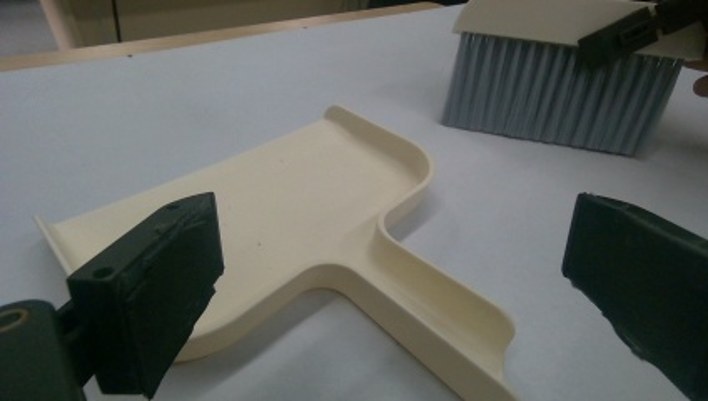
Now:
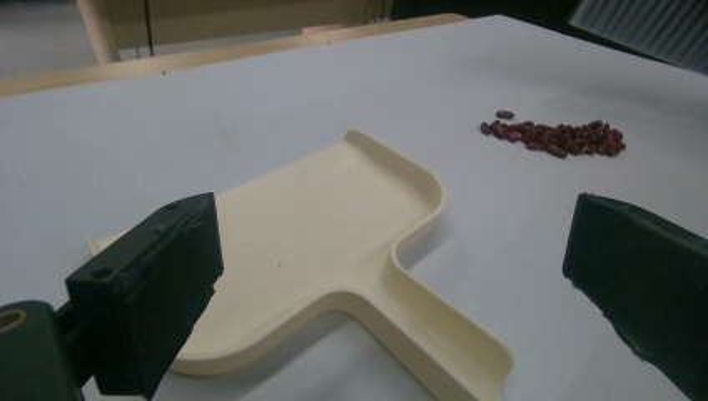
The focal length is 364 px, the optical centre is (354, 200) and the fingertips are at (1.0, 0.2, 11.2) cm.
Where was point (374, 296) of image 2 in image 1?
[363, 268]
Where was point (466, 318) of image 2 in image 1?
[464, 286]
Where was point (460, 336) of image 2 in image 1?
[457, 307]
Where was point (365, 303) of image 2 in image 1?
[354, 275]
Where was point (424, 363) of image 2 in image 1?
[421, 335]
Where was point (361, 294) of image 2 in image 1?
[349, 267]
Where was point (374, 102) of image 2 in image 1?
[354, 82]
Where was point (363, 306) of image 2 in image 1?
[351, 279]
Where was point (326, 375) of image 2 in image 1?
[312, 354]
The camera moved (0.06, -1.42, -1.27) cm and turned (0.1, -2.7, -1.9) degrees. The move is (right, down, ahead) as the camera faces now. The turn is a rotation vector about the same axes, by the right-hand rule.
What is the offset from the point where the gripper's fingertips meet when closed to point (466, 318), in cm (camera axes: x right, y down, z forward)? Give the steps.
Match in image 1: (464, 286)
Lens distortion: small
Without the rotation = (464, 286) rotated by (-0.1, 2.7, 1.9) degrees = (480, 292)
Shift in y = 292 - 318 = -26 px
Pixels from centre = 292 - 200 = 92 px
Depth = (focal length * move down - pixels from centre * move ahead) / shift = (364 * (-1.42) - 92 * (-1.27)) / (-26) = (-516.88 - (-116.84)) / (-26) = -400.04 / (-26) = 15.4 cm
Right of the camera = (x - centre x) * depth / focal length = (466 - 354) * 15.4 / 364 = 4.7 cm
Down from the camera = (y - centre y) * depth / focal length = (318 - 200) * 15.4 / 364 = 5.0 cm
From the fingertips = (right, down, depth) - fingertips = (4.7, 5.0, 15.4) - (1.0, 0.2, 11.2) = (3.7, 4.8, 4.2) cm
Between the fingers? no
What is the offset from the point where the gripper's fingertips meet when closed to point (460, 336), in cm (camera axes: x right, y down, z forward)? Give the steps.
Match in image 1: (457, 307)
Lens distortion: small
Without the rotation = (457, 307) rotated by (-0.1, 2.7, 1.9) degrees = (472, 313)
Shift in y = 313 - 336 = -23 px
Pixels from centre = 313 - 200 = 113 px
Depth = (focal length * move down - pixels from centre * move ahead) / shift = (364 * (-1.42) - 113 * (-1.27)) / (-23) = (-516.88 - (-143.51)) / (-23) = -373.37 / (-23) = 16.2 cm
Right of the camera = (x - centre x) * depth / focal length = (460 - 354) * 16.2 / 364 = 4.7 cm
Down from the camera = (y - centre y) * depth / focal length = (336 - 200) * 16.2 / 364 = 6.1 cm
From the fingertips = (right, down, depth) - fingertips = (4.7, 6.1, 16.2) - (1.0, 0.2, 11.2) = (3.7, 5.9, 5.0) cm
Between the fingers? no
